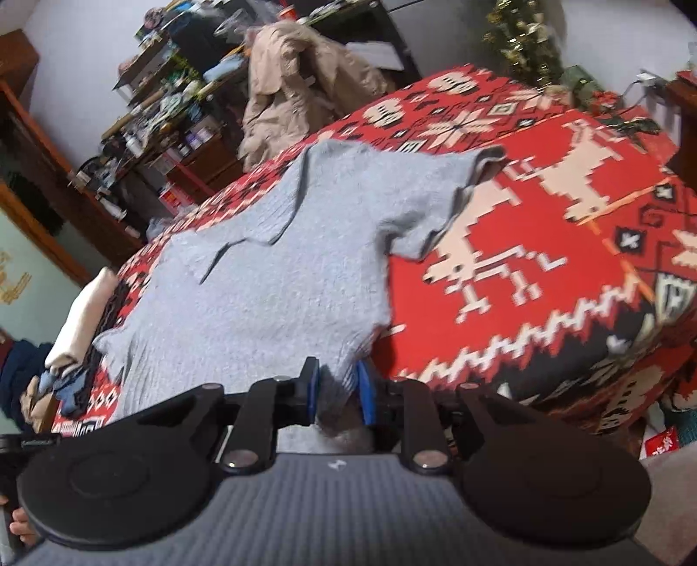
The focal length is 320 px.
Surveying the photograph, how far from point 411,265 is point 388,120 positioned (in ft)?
1.039

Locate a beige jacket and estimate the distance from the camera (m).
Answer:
(296, 83), 0.888 m

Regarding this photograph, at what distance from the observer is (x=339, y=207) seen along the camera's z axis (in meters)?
0.330

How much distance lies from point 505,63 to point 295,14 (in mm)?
1038

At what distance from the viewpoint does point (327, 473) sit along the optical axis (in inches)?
2.06

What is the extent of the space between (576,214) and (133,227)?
2.671 metres

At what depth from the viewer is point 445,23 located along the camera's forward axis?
1067 mm

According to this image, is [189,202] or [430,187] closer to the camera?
[430,187]

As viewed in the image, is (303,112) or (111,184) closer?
(303,112)

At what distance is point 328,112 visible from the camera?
1026 millimetres

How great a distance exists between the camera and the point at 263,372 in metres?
0.212

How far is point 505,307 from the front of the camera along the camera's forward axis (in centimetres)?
17.2

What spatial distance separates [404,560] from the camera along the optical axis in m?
0.032

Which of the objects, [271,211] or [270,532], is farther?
[271,211]

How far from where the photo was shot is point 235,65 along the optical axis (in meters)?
1.284

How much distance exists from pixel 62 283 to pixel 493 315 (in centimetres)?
229.7

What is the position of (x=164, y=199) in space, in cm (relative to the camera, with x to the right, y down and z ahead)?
(-126.4, -64.3, 210.2)

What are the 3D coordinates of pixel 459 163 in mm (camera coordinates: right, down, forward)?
(106, -106, 250)
